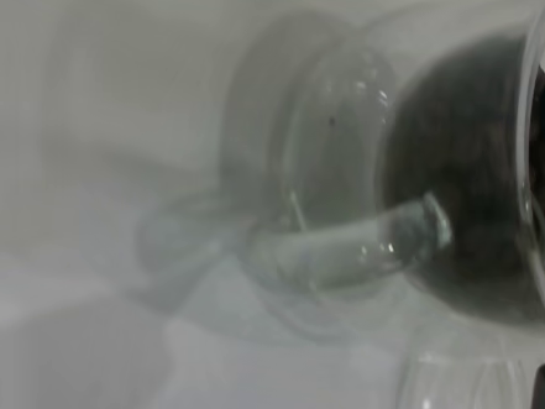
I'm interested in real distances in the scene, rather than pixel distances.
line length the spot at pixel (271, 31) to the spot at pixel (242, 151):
3.8 cm.
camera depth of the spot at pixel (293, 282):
22.2 cm.
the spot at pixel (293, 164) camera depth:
22.5 cm.
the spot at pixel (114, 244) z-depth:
17.8 cm.
